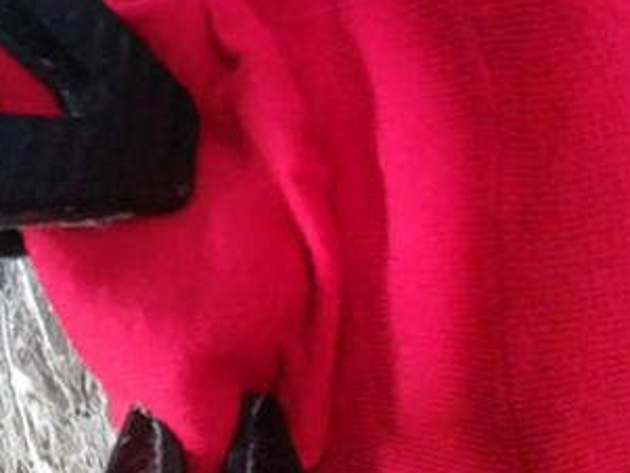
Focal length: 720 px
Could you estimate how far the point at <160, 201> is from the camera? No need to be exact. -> Depth: 77 millimeters.
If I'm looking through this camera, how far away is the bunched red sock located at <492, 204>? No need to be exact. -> I'd say 70 millimeters.
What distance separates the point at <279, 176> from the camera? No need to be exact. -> I'd say 78 millimeters.
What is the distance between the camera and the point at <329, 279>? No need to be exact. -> Estimated at 80 millimeters.
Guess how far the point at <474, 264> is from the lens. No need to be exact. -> That's 71 millimeters.
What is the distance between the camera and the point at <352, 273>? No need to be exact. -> It's 80 millimeters away.
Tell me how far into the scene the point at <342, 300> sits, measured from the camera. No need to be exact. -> The point at <342, 300> sits about 81 millimeters away.
